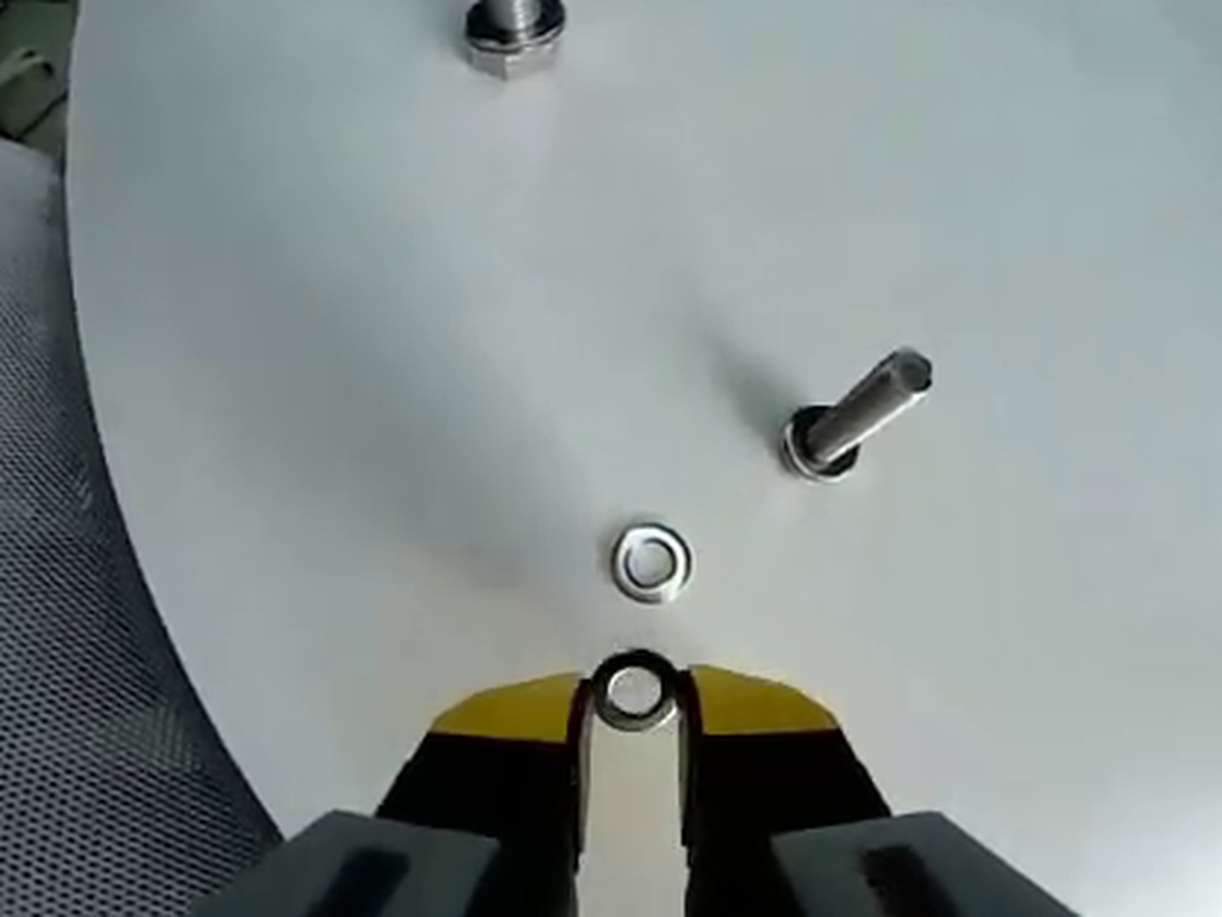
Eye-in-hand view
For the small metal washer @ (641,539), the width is 1.9 centimeters.
